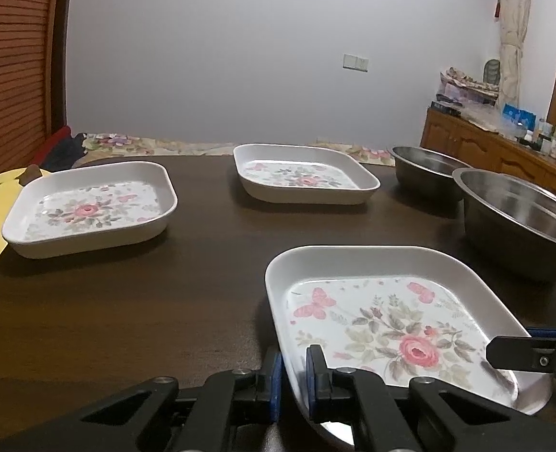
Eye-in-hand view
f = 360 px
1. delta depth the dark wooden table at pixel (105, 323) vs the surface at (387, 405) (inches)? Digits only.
4.3
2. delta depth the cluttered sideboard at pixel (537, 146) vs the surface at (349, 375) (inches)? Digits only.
56.9
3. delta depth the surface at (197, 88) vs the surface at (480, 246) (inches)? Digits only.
69.5
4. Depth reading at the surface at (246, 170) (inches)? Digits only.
16.8
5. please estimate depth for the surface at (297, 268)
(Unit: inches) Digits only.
8.5
